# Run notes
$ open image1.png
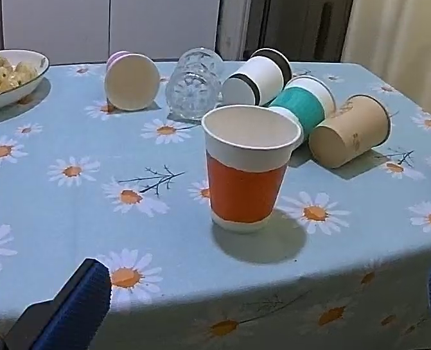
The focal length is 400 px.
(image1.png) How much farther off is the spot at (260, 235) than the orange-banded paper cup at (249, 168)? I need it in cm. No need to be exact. roughly 5 cm
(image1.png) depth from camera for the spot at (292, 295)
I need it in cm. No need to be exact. roughly 30 cm
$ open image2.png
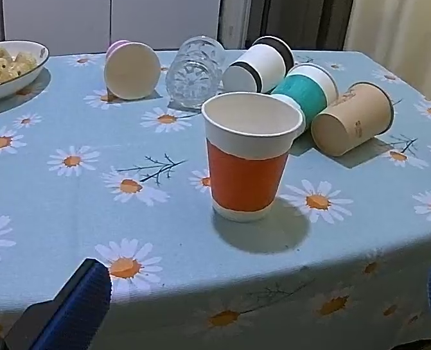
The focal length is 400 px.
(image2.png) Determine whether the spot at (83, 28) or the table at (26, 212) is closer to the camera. the table at (26, 212)
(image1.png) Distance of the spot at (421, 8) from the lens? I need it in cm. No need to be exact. roughly 110 cm
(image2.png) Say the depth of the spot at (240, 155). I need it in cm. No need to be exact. roughly 29 cm
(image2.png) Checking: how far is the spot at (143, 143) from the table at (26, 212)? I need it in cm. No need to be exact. roughly 15 cm
